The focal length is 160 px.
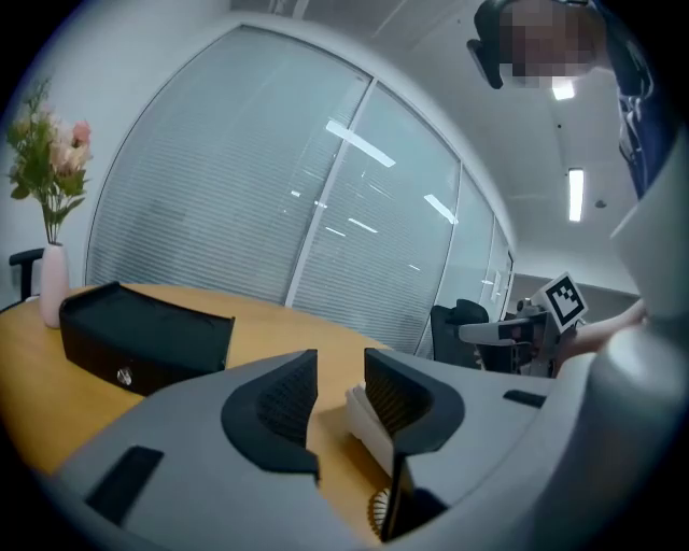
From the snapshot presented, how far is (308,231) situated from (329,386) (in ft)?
2.051

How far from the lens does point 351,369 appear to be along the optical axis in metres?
0.368

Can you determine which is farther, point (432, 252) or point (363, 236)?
point (432, 252)

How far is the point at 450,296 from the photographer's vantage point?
52.33 inches

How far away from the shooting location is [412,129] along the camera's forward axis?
0.911 meters

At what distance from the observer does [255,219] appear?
0.626 meters

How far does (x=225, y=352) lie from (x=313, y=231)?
2.093ft

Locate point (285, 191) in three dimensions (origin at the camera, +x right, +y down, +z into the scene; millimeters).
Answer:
(-261, -372, 660)

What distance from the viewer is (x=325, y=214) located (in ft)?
2.479

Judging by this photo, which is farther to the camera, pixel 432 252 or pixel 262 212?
pixel 432 252

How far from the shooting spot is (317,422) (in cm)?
18.7

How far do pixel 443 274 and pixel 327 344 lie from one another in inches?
45.71

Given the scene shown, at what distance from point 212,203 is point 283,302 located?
0.538 metres

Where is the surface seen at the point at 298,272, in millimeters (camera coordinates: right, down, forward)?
(-208, -5, 728)

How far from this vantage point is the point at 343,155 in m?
0.740

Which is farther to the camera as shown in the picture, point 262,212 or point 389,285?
point 389,285

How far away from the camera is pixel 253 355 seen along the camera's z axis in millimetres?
292
